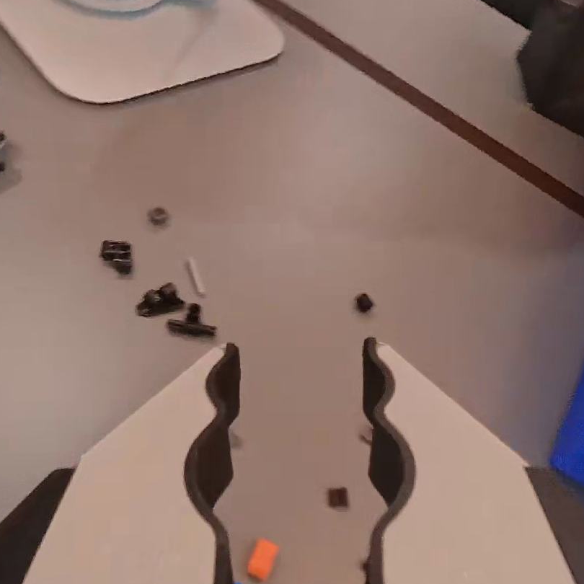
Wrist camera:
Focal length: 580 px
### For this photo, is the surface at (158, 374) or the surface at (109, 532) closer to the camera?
surface at (109, 532)

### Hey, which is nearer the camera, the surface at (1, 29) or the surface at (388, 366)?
surface at (388, 366)

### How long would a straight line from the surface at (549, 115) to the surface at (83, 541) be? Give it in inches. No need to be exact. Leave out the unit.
19

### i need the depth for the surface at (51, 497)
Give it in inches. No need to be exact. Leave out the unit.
3

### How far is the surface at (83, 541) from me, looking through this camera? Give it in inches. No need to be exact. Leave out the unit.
3

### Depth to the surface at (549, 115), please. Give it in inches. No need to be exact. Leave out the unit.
18

